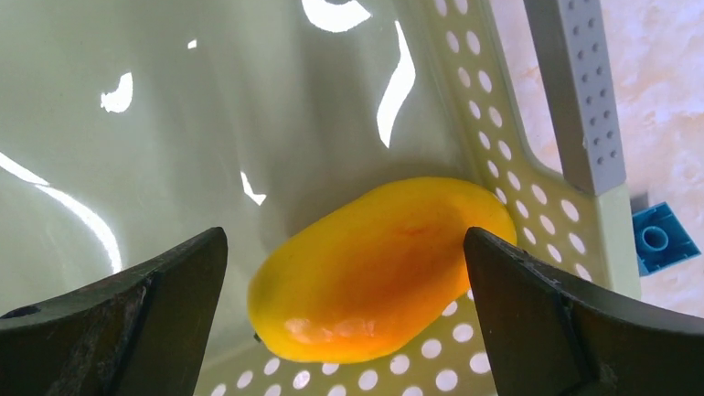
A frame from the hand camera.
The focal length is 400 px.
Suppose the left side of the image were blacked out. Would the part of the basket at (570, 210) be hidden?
no

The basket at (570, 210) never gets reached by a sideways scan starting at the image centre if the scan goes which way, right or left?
left

